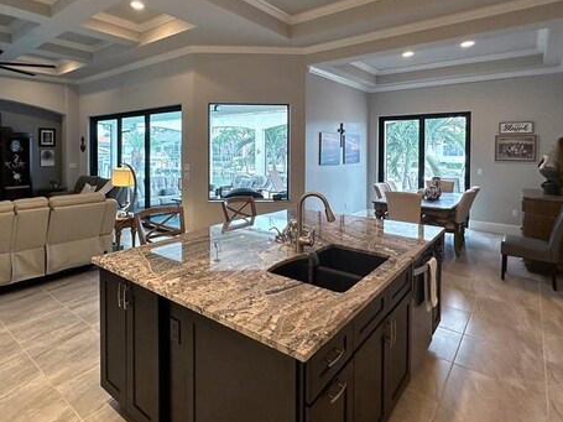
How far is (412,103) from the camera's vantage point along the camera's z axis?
26.5 feet

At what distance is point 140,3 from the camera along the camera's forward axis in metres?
3.76

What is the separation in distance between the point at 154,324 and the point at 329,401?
83cm

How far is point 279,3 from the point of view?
425 cm

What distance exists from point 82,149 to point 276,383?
26.2 ft

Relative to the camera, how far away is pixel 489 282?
4511 millimetres

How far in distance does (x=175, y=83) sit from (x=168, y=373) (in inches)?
194

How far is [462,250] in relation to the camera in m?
5.91

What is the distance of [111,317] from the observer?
1.94 m

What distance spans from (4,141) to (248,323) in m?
8.19

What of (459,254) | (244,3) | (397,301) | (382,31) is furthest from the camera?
(459,254)

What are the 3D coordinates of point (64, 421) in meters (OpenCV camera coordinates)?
(-1.24, 1.20, 1.98)

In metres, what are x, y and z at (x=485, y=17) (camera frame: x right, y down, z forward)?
(2.24, -2.16, 4.22)

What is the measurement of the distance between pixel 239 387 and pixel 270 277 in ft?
1.75

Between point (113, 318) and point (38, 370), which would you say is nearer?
point (113, 318)

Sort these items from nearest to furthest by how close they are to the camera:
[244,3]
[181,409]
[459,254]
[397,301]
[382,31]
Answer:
1. [181,409]
2. [397,301]
3. [244,3]
4. [382,31]
5. [459,254]

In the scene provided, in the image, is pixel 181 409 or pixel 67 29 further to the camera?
pixel 67 29

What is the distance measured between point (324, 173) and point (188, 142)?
2590 millimetres

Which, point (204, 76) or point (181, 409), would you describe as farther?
point (204, 76)

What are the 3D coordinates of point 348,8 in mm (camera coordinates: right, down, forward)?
(776, -2436, 4321)

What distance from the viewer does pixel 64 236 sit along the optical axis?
384 centimetres

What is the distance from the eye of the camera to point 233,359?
1408 millimetres

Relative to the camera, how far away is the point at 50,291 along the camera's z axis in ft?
12.0
